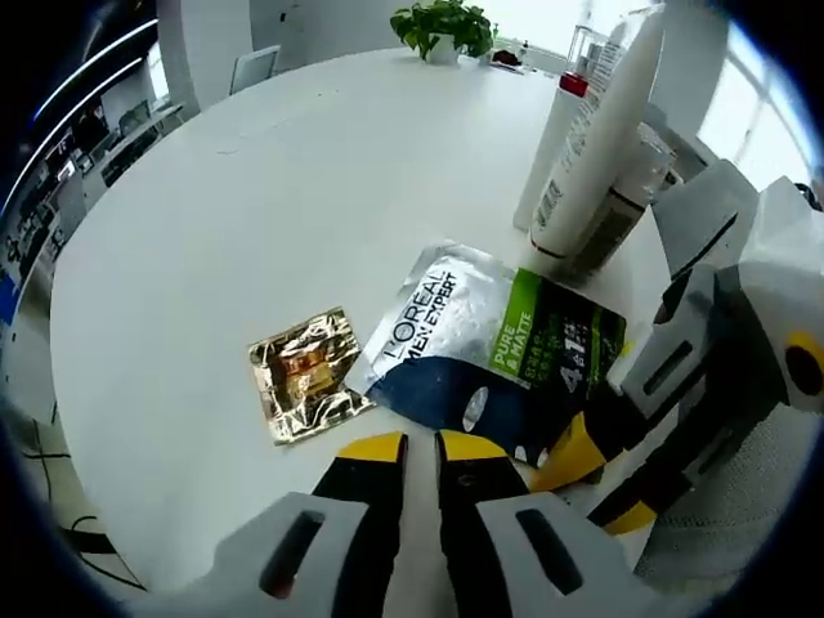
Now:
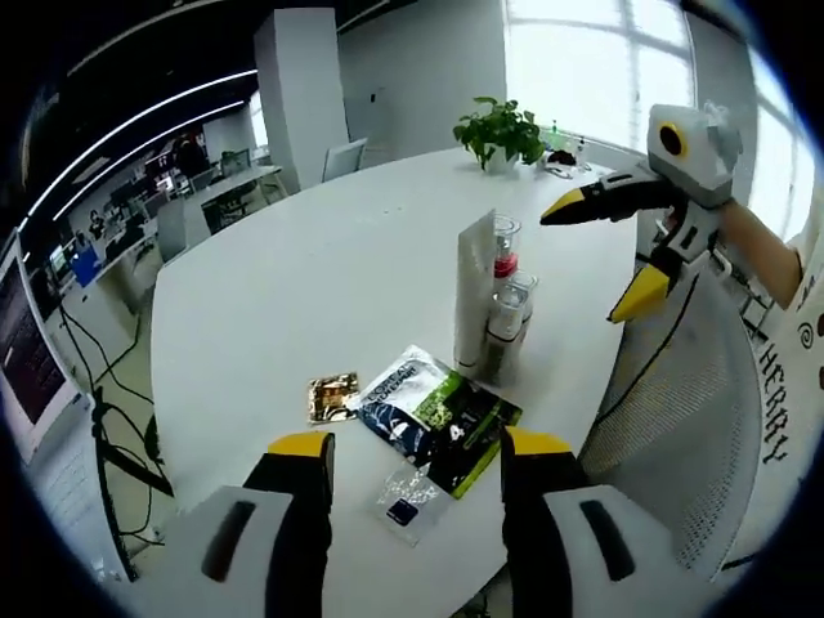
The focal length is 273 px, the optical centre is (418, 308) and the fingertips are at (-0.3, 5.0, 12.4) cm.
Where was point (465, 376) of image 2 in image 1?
[544, 276]
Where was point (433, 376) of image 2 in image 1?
[492, 285]
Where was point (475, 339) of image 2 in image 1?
[592, 208]
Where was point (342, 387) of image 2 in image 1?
[321, 345]
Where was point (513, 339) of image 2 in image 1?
[647, 205]
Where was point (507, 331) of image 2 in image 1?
[645, 193]
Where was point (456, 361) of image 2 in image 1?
[537, 250]
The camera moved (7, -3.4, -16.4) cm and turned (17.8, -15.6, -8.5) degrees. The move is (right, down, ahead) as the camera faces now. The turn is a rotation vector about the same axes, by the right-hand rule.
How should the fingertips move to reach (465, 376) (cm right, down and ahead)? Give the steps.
In image 1: (544, 276)
Lens distortion: small
With the camera's turn undone = (544, 276) rotated by (-17.8, 15.6, 8.5) degrees = (653, 394)
Disparity in x = 653 − 465 = 188 px
Pixels from centre = 653 − 418 = 235 px
Depth = (focal length × move right − pixels from centre × move ahead) ÷ disparity = (273 × 7 − 235 × (-16.4)) ÷ 188 = (1911 − (-3854)) ÷ 188 = 5765 ÷ 188 = 30.7 cm
Right of the camera ≈ 5.5 cm
Down from the camera ≈ 7.9 cm
From the fingertips = (right, down, depth) − fingertips = (5.5, 7.9, 30.7) − (-0.3, 5.0, 12.4) = (5.8, 2.9, 18.3) cm
Would the fingertips close on that exact spot? no
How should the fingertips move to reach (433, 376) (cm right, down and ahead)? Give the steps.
In image 1: (492, 285)
Lens distortion: small
With the camera's turn undone = (492, 285) rotated by (-17.8, 15.6, 8.5) degrees = (581, 393)
Disparity in x = 581 − 433 = 148 px
Pixels from centre = 581 − 418 = 163 px
Depth = (focal length × move right − pixels from centre × move ahead) ÷ disparity = (273 × 7 − 163 × (-16.4)) ÷ 148 = (1911 − (-2673.2)) ÷ 148 = 4584.2 ÷ 148 = 31.0 cm
Right of the camera ≈ 1.8 cm
Down from the camera ≈ 7.9 cm
From the fingertips = (right, down, depth) − fingertips = (1.8, 7.9, 31.0) − (-0.3, 5.0, 12.4) = (2.1, 2.9, 18.6) cm
Would the fingertips close on that exact spot? no
